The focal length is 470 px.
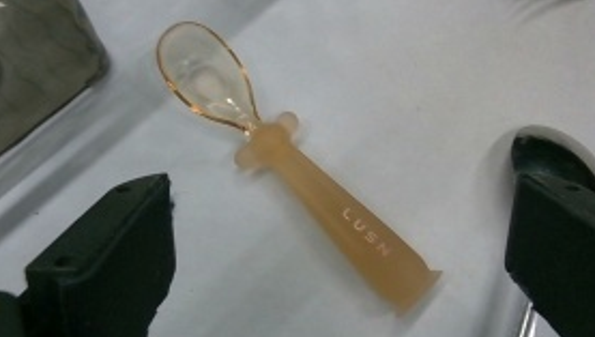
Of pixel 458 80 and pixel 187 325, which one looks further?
pixel 458 80

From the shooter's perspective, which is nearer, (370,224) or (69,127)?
(370,224)

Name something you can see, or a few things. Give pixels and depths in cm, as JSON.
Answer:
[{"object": "metal spoon", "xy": [538, 153], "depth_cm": 17.3}, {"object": "amber plastic spoon", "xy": [301, 177], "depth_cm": 16.1}]

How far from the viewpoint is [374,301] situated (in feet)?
0.513

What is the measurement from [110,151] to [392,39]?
120 mm

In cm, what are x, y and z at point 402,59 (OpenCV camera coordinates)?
(4.3, -4.5, 19.0)

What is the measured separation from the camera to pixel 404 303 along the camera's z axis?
151 mm

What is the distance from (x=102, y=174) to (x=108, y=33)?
62 mm

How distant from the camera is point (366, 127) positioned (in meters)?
0.179

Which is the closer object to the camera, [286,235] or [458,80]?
[286,235]

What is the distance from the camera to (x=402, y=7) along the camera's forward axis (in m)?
0.200

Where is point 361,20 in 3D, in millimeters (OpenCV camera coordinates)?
(27, -63, 197)

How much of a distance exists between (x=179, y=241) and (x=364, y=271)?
6.4cm

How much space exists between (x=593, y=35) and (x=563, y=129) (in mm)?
51

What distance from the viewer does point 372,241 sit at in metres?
0.147

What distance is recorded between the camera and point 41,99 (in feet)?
0.537

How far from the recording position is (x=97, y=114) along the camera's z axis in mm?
177

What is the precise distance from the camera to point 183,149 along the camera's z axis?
6.84 inches
